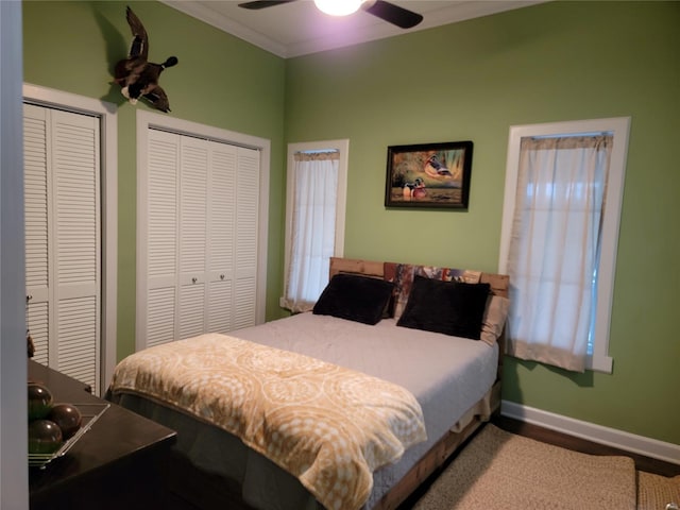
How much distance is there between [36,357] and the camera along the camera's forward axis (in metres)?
2.68

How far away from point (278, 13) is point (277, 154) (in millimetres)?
1232

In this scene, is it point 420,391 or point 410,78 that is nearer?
point 420,391

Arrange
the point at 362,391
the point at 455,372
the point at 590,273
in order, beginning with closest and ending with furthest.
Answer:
the point at 362,391 → the point at 455,372 → the point at 590,273

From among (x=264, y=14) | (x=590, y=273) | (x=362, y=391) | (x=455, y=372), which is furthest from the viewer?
(x=264, y=14)

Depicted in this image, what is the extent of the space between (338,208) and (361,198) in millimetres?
250

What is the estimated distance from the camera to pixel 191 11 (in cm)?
330

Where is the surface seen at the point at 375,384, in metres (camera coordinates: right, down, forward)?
(0.16, 0.57, 1.92)

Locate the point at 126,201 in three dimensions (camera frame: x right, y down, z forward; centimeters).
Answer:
(-150, -38, 305)

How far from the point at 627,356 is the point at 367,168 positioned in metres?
2.35

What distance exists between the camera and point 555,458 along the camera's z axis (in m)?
2.59

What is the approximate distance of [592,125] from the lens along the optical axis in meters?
2.77

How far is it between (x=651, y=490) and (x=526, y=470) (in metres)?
0.62

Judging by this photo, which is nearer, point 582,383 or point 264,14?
point 582,383

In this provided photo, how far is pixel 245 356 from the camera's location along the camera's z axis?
2.21m

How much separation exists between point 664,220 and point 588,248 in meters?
0.43

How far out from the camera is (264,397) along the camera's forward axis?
1.76 metres

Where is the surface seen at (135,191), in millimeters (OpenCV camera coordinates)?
(-1462, -452, 3092)

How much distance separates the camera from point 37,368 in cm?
147

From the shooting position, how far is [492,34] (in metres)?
3.12

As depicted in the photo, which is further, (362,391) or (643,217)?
(643,217)

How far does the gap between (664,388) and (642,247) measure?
0.87m

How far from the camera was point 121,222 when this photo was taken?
9.95 feet
